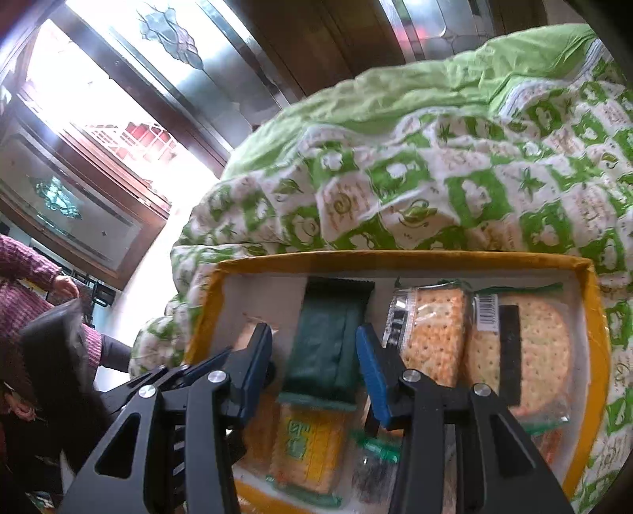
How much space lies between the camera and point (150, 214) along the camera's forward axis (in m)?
1.524

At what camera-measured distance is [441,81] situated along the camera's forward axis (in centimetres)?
23.2

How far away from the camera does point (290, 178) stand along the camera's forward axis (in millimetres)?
195

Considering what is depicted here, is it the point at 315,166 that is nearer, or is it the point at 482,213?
the point at 482,213

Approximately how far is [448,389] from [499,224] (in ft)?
0.367

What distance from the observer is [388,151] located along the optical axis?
0.542ft

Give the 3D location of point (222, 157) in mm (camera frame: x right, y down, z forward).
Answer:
(-469, -552, 1086)

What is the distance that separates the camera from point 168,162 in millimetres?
2863

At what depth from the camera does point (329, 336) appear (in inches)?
5.98

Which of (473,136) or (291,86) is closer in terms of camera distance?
(473,136)

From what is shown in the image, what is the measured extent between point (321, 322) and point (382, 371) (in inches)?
3.29

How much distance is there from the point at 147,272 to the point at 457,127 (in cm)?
187.8

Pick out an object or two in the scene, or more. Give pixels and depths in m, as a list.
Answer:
- yellow biscuit packet (309, 443): 0.130 m

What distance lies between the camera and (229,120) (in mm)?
878

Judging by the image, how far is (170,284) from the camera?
121.3 cm

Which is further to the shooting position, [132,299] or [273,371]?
[132,299]

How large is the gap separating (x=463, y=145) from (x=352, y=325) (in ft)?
0.628

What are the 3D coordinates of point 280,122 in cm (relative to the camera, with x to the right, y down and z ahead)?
(-5.5, -23.1, 34.0)
